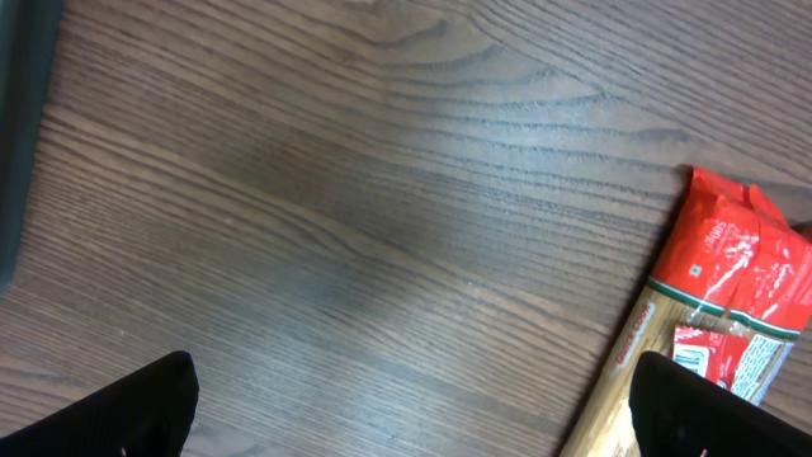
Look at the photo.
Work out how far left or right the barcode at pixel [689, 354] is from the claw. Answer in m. Right: 0.15 m.
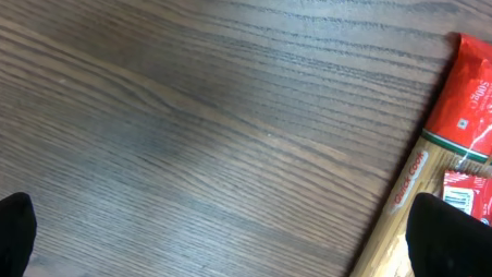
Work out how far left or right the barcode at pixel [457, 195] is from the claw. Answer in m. Right: 0.15 m.
